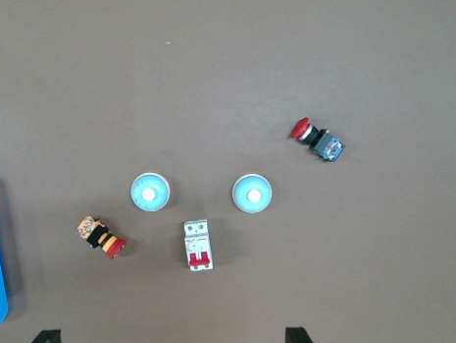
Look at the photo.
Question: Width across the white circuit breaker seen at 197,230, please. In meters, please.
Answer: 0.039 meters

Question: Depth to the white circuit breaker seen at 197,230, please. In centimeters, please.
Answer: 59.6 centimeters

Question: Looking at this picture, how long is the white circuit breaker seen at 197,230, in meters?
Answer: 0.075 meters

